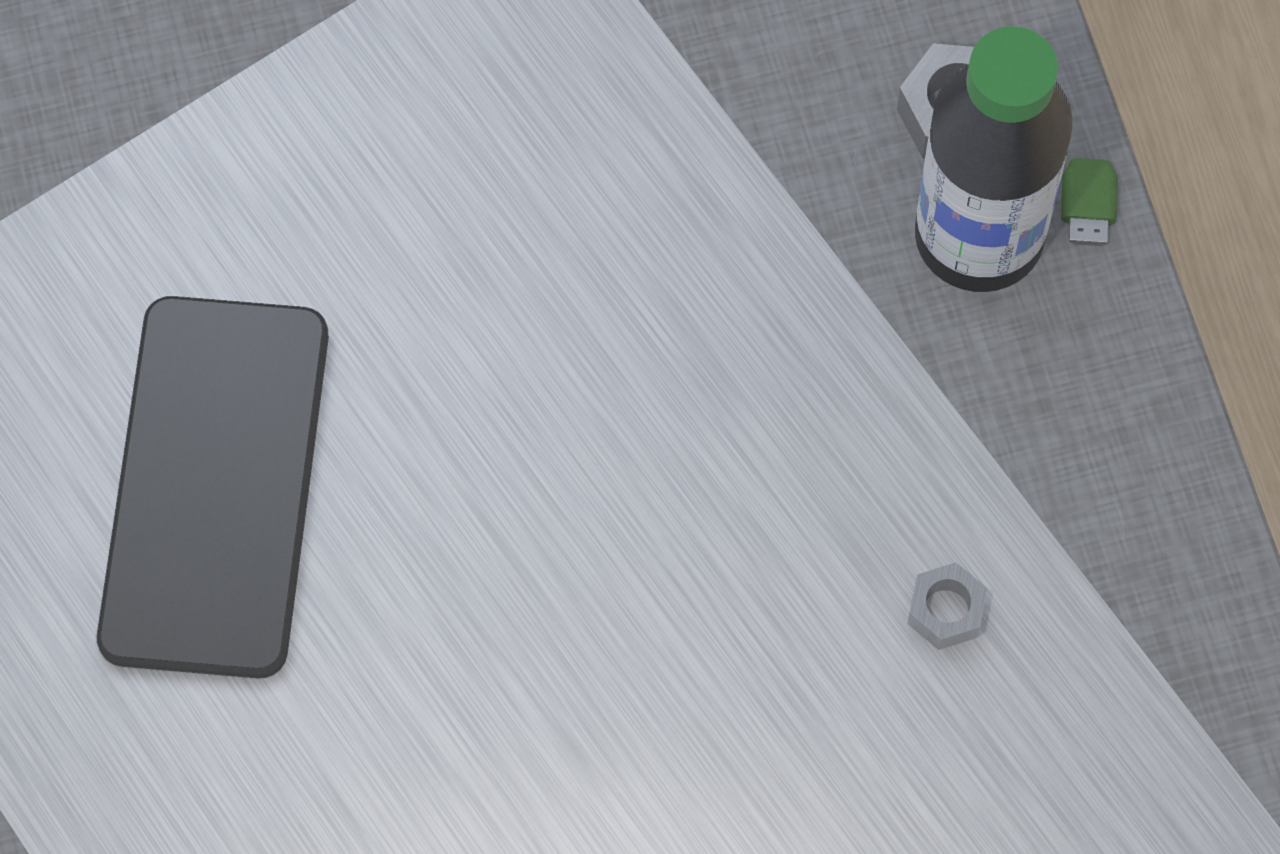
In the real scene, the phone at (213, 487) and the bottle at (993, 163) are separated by 1.0 ft, point to point.
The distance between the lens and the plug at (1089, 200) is 4.5 ft.
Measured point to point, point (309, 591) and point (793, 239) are 0.7 ft apart.
